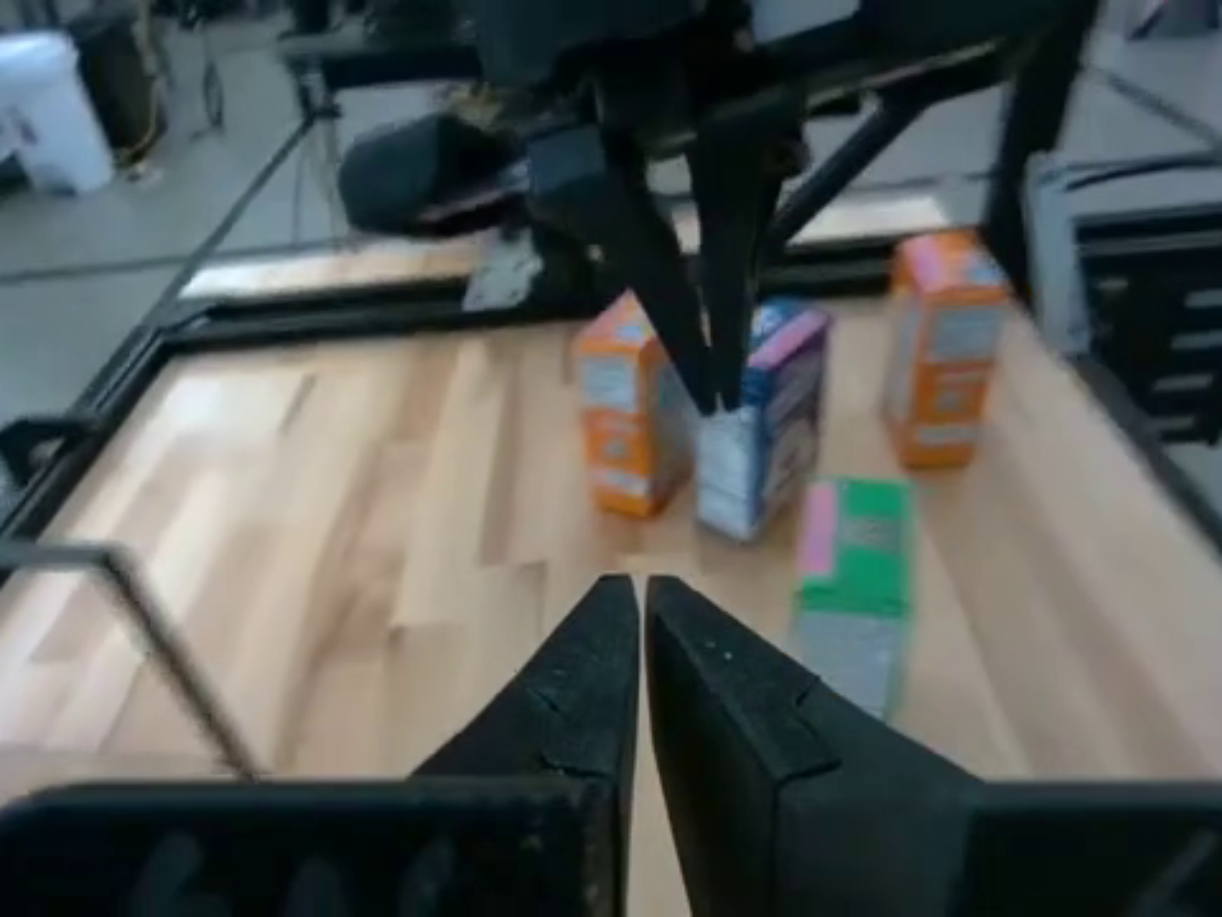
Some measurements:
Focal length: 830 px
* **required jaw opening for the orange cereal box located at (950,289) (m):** 0.056
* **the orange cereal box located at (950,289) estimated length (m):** 0.142
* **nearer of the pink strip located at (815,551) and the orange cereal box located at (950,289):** pink strip
